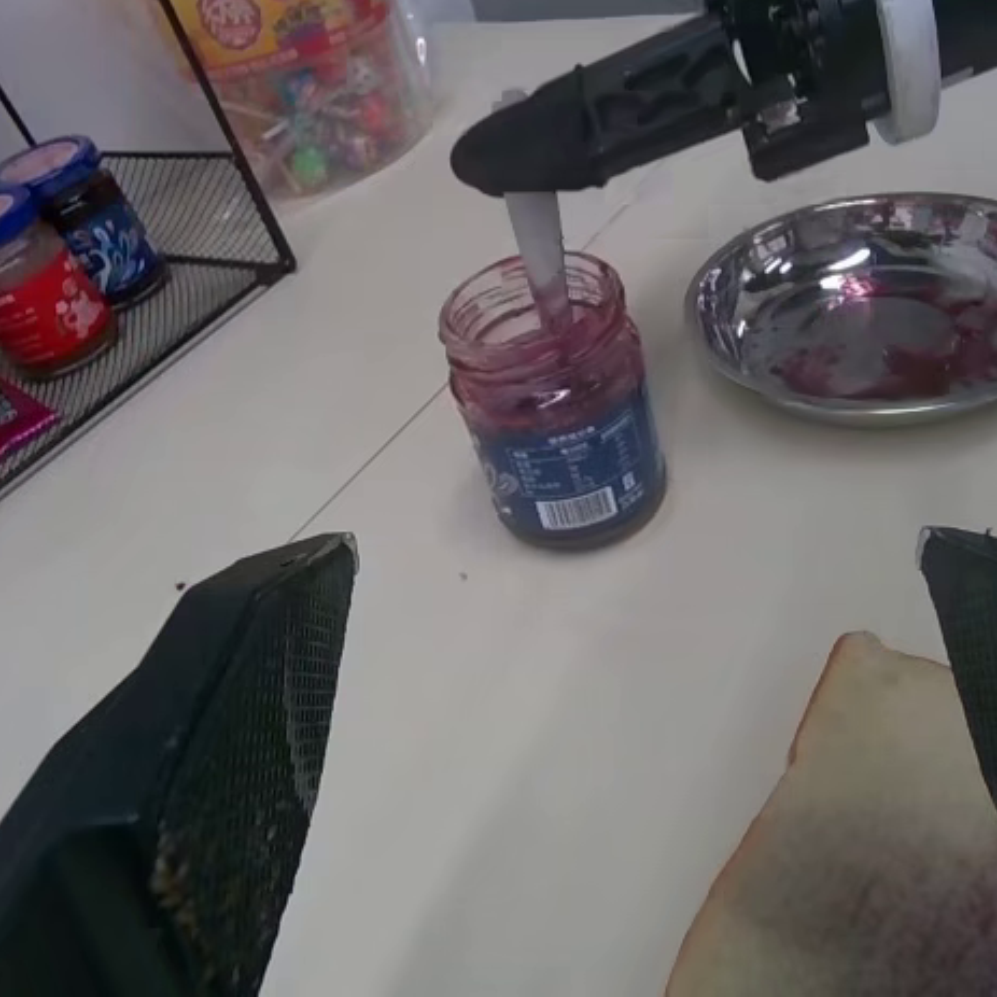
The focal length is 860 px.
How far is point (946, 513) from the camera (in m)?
0.26
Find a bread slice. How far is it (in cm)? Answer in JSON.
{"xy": [875, 879], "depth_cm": 17.8}
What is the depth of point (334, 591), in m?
0.09
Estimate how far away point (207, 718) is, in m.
0.06
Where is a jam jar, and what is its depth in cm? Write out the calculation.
Pixel: (554, 399)
Opposite edges: (527, 275), (583, 547)
Apparent size = sqrt((583 - 527)^2 + (547 - 275)^2) = 278 px
Physical size: about 8.7 cm
Distance = focal length * physical size / apparent size = 860 * 8.7 / 278 = 26.9 cm
